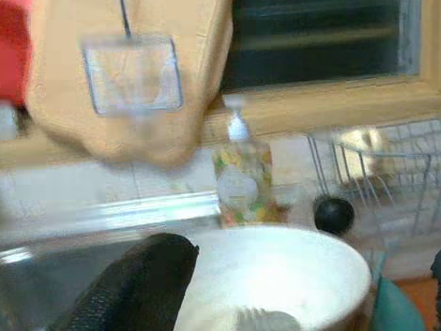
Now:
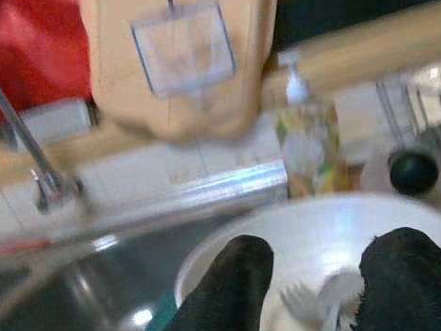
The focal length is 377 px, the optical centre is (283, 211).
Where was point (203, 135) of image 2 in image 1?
[139, 159]
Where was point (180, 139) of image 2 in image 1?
[115, 159]
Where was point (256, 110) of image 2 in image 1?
[196, 143]
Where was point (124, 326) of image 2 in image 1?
out of view
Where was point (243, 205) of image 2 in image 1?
[172, 231]
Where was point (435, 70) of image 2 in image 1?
[358, 133]
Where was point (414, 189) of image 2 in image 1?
[334, 229]
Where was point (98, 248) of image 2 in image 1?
[4, 261]
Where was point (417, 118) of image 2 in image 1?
[340, 170]
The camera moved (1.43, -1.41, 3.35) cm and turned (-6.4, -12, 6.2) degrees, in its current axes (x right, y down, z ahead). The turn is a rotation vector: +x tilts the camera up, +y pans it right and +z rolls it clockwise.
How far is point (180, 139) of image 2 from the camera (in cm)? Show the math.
In image 1: (115, 159)
Lens distortion: small
Without the rotation = (115, 159) rotated by (6.4, 12, -6.2) degrees = (194, 134)
Disparity in x = 194 - 180 = 14 px
Pixels from centre = 194 - 283 = -89 px
Depth = (focal length * move right - pixels from centre * move ahead) / disparity = (377 * 1.43 - (-89) * 3.35) / 14 = (539.11 - (-298.15)) / 14 = 837.26 / 14 = 59.8 cm
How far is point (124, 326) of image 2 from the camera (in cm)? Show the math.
In image 1: out of view, so can't triangulate
Depth ~ 58.9 cm
